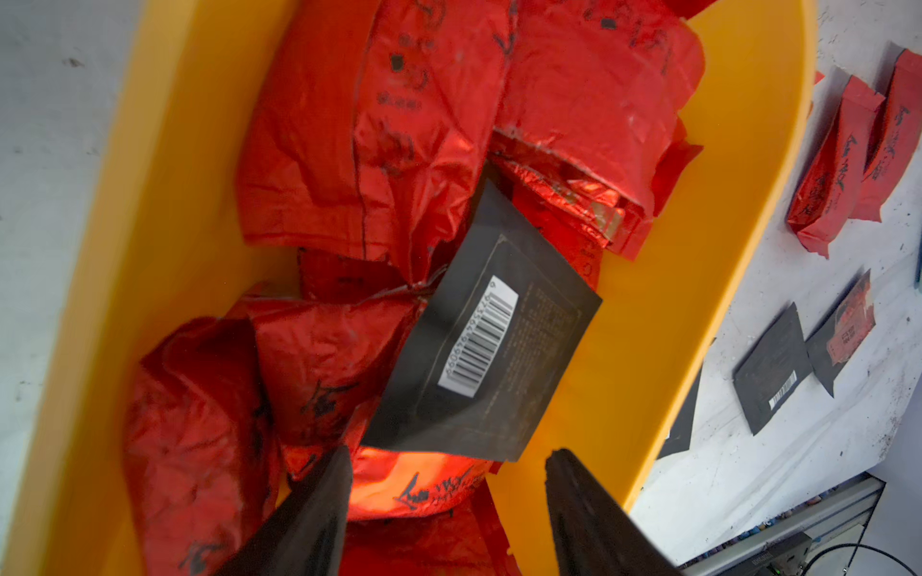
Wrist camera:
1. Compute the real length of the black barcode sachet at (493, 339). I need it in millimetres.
around 34 millimetres
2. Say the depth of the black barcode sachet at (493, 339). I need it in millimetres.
around 102 millimetres
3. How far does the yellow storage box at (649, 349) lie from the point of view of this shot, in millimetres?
around 125 millimetres
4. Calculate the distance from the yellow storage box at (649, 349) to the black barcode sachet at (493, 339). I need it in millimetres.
around 68 millimetres
